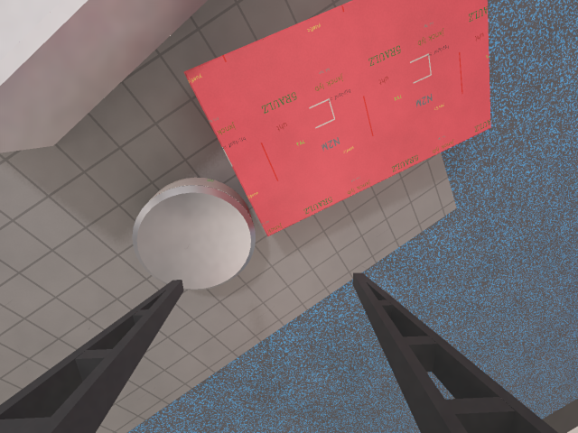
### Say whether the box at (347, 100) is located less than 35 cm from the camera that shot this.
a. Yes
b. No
a

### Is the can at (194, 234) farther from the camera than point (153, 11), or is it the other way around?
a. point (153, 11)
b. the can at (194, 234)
b

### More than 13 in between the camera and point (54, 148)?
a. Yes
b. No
b

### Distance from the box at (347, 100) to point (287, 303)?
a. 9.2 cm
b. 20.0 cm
b

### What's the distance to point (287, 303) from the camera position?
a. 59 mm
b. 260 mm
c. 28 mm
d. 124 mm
b

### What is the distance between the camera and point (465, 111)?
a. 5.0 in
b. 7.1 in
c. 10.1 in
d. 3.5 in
b

